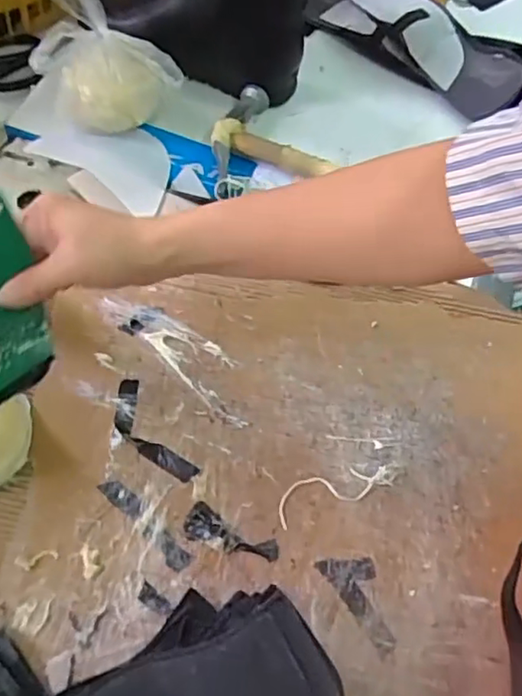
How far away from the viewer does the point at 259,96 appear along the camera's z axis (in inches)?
24.82

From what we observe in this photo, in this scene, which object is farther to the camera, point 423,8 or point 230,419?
point 423,8

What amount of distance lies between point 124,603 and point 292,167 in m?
0.420

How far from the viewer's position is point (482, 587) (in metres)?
0.435

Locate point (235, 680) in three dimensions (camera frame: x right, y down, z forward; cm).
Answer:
(-1.4, 17.2, 32.4)

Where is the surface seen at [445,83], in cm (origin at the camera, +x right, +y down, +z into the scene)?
(20.2, -29.0, 66.7)

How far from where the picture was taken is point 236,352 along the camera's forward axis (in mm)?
494

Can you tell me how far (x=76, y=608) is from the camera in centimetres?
39.7

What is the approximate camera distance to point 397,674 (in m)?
0.405

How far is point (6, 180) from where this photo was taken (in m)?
0.591

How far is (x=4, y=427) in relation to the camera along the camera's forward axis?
1.330 ft

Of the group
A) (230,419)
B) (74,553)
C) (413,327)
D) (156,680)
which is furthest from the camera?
(413,327)

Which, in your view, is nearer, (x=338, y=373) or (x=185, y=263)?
(x=185, y=263)

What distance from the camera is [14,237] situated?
1.190 feet

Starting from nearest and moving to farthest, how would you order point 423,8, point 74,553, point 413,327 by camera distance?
point 74,553 < point 413,327 < point 423,8

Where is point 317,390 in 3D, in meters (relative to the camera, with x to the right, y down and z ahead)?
(0.045, 0.033, 0.486)

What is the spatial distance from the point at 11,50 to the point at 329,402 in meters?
0.548

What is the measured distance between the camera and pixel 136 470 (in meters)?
0.442

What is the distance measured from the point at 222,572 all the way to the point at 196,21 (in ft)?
1.640

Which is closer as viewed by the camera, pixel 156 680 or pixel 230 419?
pixel 156 680

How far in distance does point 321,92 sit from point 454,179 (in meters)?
0.408

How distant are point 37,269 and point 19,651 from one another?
9.27 inches

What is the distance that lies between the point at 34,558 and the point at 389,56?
2.020 ft
